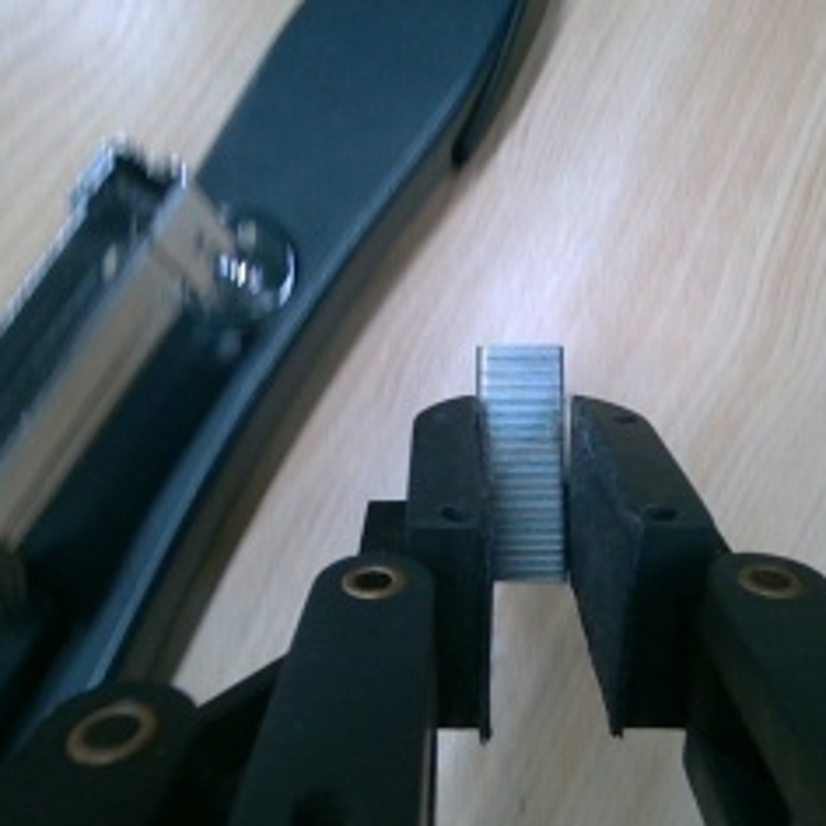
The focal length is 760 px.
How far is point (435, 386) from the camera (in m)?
0.151
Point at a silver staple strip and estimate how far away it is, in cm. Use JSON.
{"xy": [519, 369], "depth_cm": 11.9}
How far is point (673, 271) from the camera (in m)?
0.152
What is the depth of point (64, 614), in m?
0.130
